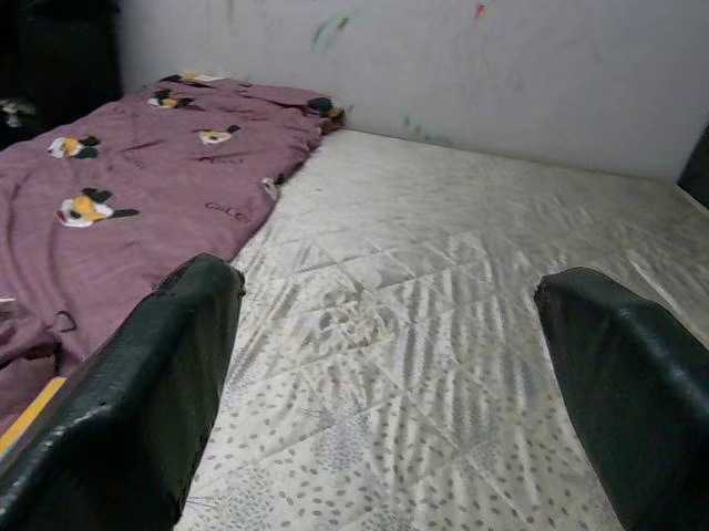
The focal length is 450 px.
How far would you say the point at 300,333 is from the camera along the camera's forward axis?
62.2 centimetres

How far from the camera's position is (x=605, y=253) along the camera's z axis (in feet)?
3.06

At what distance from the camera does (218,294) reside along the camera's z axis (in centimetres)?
8.4

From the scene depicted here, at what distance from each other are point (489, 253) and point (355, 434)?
0.50 metres

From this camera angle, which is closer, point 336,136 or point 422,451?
point 422,451

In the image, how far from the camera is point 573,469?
49.1 centimetres

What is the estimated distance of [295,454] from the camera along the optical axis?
1.534ft

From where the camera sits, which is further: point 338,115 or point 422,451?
point 338,115

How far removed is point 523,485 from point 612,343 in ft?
1.54

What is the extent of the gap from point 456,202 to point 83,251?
76.1 centimetres

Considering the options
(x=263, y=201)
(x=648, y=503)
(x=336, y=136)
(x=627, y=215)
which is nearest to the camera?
(x=648, y=503)

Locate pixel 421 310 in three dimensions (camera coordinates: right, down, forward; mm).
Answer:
(104, 78, 697)

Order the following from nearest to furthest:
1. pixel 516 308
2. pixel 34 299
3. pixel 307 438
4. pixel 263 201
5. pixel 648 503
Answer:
pixel 648 503 < pixel 307 438 < pixel 34 299 < pixel 516 308 < pixel 263 201

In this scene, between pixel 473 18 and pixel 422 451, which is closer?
pixel 422 451

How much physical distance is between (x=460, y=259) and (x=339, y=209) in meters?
0.28

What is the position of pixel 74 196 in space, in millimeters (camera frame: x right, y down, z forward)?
(-513, -117, 829)

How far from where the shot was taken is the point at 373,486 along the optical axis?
0.45m

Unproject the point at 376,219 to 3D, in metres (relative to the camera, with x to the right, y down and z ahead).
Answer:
(0.045, -0.084, 0.937)

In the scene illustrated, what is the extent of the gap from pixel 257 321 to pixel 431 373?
247mm

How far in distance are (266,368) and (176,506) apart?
19.89 inches

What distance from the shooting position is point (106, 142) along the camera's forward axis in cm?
105.3

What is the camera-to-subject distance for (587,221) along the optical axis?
3.467 feet

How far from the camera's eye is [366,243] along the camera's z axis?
0.85 metres
